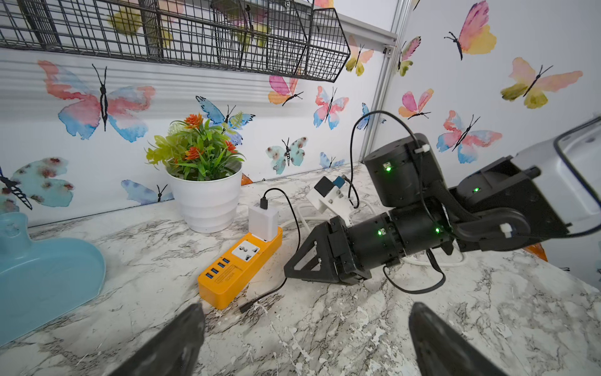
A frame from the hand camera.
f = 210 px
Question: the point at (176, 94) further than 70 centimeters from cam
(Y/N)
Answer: N

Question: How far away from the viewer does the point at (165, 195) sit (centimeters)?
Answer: 49.7

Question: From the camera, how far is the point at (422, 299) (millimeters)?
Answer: 348

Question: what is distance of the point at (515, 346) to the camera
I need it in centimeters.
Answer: 30.4

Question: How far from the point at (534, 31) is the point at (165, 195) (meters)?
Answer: 0.903

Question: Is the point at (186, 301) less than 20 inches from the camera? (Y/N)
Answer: Y

